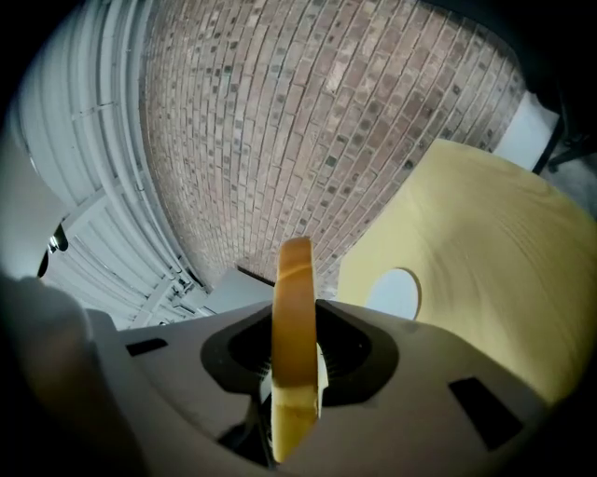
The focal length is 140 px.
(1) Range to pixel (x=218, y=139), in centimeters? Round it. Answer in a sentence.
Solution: It's roughly 62 cm from the lens.
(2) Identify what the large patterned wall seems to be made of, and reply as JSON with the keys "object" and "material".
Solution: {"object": "wall", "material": "brick"}
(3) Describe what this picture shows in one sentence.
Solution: A wide-angle view from a gripper shows a long orange-yellow object in front of it, with a pale yellow tabletop holding a white round item and a brick wall beyond.
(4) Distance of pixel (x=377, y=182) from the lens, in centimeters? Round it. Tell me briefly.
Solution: Estimated at 57 cm.
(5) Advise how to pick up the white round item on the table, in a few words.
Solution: Grip it gently by its edge.
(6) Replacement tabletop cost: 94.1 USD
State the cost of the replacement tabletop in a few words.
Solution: 94.1 USD
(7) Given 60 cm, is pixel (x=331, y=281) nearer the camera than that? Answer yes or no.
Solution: no
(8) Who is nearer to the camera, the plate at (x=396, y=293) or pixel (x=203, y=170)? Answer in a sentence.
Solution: It's the plate at (x=396, y=293).
